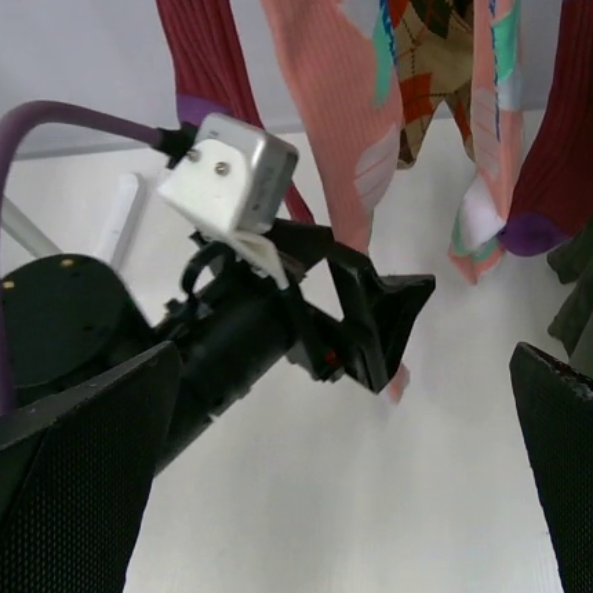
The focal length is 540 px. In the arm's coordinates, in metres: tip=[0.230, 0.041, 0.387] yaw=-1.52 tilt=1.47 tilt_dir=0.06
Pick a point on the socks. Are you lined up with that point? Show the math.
Socks: at (328, 66)
Where the gripper would land if it went straight down: (420, 547)
Offset right in the image ≈ -0.008 m
Offset up in the image ≈ 0.139 m
Image right, in the arm's axes = (cos(yaw), sin(yaw)) = (cos(-1.52), sin(-1.52)) = (0.051, -0.999)
Image up, in the arm's axes = (-sin(yaw), cos(yaw)) = (0.999, 0.051)
Move = offset right × image right + offset up × image up = -0.008 × (0.051, -0.999) + 0.139 × (0.999, 0.051) = (0.138, 0.015) m
Target = tip + move = (0.230, 0.041) + (0.138, 0.015) = (0.368, 0.056) m
Distance to move = √(0.138² + 0.015²) = 0.139 m
Lined up (within 0.02 m)? 0.139 ≥ 0.02, so no
